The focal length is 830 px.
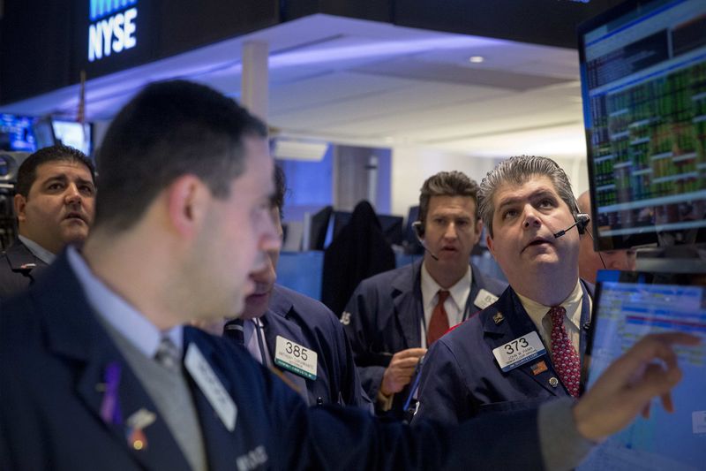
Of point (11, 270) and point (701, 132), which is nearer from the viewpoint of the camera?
point (701, 132)

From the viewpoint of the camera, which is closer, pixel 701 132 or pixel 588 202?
pixel 701 132

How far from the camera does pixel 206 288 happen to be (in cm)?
131

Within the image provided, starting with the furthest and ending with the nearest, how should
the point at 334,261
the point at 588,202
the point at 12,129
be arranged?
1. the point at 12,129
2. the point at 334,261
3. the point at 588,202

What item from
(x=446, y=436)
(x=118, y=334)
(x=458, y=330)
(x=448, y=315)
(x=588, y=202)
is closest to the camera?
(x=118, y=334)

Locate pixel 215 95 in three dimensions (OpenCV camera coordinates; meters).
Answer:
(-0.23, -0.24, 1.41)

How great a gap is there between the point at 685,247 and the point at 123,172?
36.0 inches

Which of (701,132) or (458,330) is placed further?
(458,330)

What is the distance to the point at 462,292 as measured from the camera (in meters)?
3.99

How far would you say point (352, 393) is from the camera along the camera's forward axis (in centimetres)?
263

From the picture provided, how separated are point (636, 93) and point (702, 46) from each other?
0.17 metres

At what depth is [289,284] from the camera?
5910 millimetres

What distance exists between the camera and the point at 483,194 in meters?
2.48

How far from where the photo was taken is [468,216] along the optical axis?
13.3ft

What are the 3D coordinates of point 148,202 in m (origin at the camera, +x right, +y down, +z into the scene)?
(-0.32, -0.05, 1.29)

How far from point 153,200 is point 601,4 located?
15.8 ft

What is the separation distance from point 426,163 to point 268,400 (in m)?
11.6

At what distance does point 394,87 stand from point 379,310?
4.36m

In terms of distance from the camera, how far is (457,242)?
13.0 ft

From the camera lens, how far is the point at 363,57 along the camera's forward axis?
6414 millimetres

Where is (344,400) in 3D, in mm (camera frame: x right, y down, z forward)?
(-26, 519, 2625)

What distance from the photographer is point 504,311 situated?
2299mm

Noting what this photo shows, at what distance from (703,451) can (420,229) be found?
264cm
